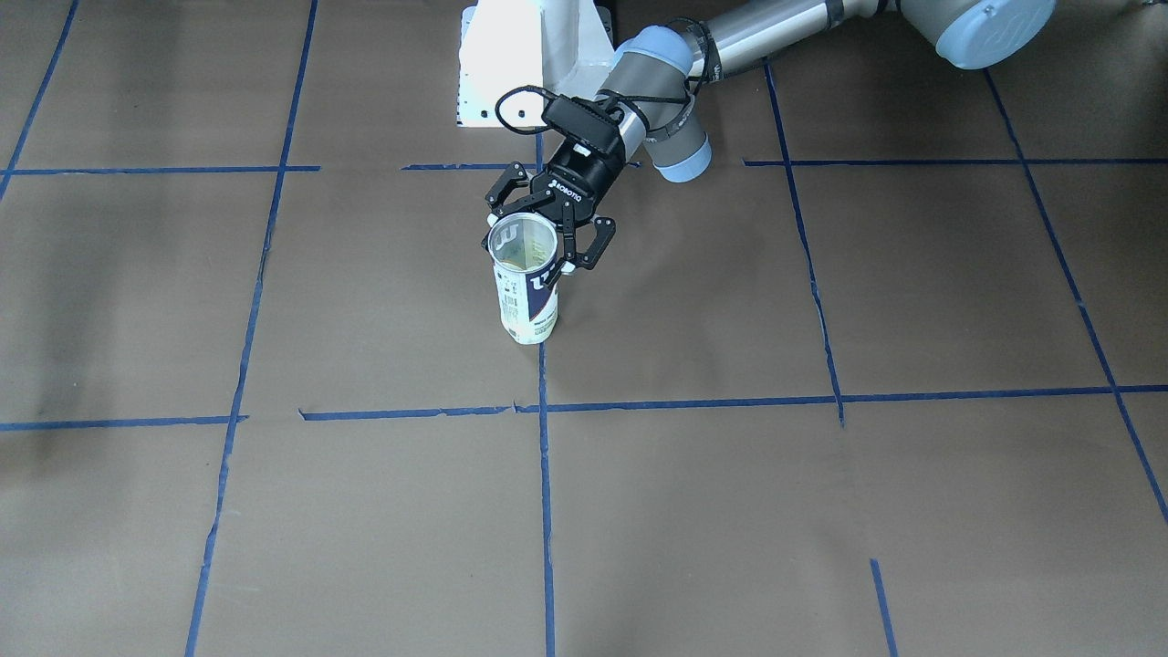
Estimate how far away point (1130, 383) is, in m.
0.886
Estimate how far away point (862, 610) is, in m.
0.745
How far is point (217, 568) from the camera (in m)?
0.738
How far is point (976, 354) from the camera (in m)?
0.893
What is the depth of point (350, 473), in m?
0.786
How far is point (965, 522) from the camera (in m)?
0.799
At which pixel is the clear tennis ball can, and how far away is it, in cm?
(523, 245), 76.4 cm
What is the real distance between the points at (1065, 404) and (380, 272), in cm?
97.9
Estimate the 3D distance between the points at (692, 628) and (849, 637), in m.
0.182
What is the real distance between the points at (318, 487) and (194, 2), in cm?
90.6
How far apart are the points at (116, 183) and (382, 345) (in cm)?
49.9
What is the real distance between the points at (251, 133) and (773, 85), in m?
0.864
